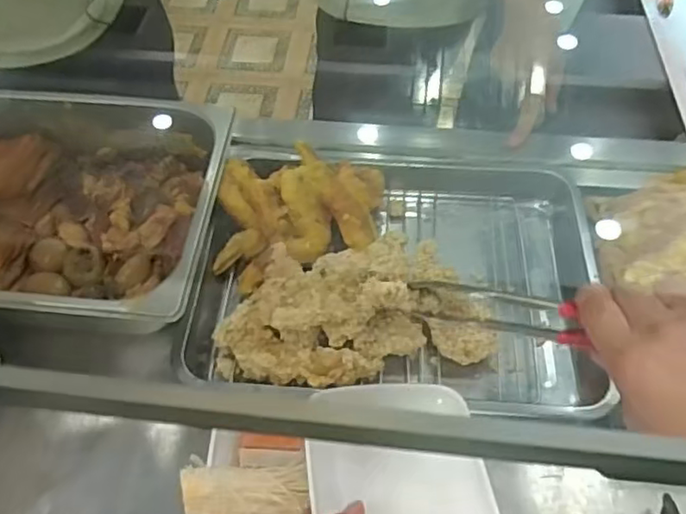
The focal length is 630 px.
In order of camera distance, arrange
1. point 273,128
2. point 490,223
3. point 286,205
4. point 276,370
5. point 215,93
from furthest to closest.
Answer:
point 215,93
point 273,128
point 490,223
point 286,205
point 276,370

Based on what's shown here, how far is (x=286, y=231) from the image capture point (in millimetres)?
630

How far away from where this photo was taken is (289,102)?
2.000 metres

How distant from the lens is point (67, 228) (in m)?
0.626

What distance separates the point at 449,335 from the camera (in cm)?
56.7

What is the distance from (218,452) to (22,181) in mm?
354

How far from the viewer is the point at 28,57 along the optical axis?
794mm

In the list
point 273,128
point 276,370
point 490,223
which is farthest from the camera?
point 273,128

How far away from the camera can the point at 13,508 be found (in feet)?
1.652

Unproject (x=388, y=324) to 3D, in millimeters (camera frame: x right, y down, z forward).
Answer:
(42, 62, 579)

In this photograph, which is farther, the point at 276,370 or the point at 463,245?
the point at 463,245

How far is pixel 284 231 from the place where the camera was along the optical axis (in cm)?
63.0

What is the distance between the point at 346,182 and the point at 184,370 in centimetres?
24.3

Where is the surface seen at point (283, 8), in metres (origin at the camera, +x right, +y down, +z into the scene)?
(-0.202, -0.844, 2.111)

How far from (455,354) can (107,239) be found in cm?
34.9

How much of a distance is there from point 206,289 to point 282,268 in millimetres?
82

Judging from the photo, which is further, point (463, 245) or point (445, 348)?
point (463, 245)

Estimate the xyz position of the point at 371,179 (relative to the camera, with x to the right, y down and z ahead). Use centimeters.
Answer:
(3.0, -8.2, 66.7)

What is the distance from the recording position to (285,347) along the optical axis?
1.855 feet

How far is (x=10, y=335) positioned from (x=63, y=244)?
0.108 m

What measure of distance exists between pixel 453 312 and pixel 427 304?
27mm

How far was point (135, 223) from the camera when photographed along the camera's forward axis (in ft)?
2.074
